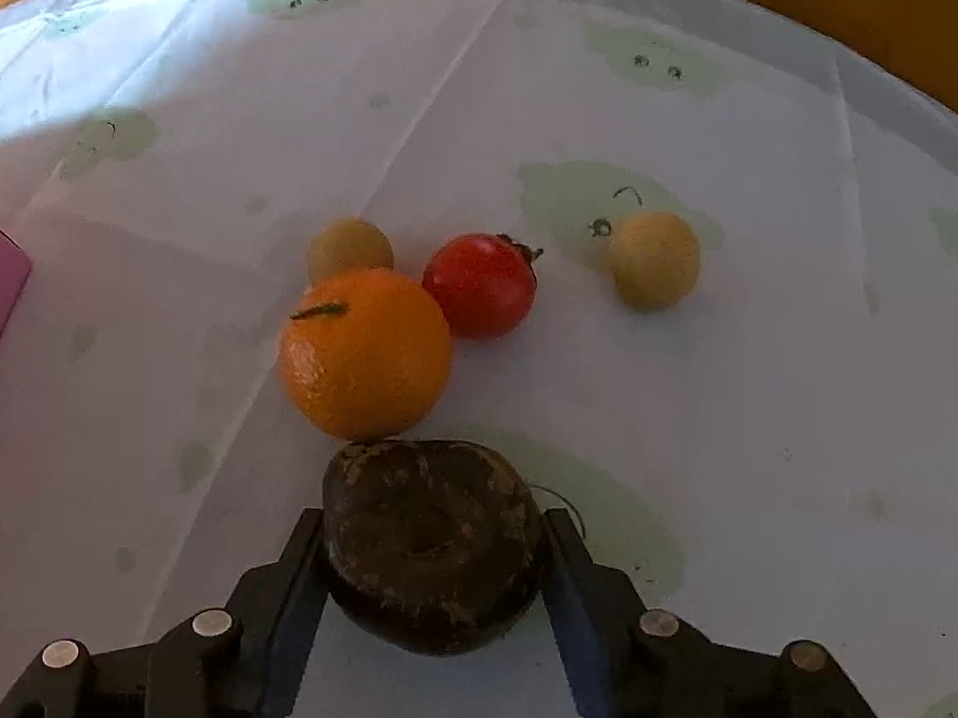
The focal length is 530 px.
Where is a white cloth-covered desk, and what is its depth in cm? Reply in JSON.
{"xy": [788, 383], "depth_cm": 12.9}
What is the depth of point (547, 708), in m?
0.11
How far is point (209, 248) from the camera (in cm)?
15.5
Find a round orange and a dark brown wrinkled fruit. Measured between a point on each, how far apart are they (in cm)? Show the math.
Round orange: at (365, 352), depth: about 10.7 cm
Dark brown wrinkled fruit: at (431, 543), depth: about 9.6 cm
Difference in the image plane: about 3.9 cm
Depth difference = 10.7 - 9.6 = 1.1 cm
Total distance = sqrt(difference in the image plane^2 + depth difference^2) = sqrt(3.9^2 + 1.1^2) = 4.1 cm
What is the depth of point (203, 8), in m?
0.22
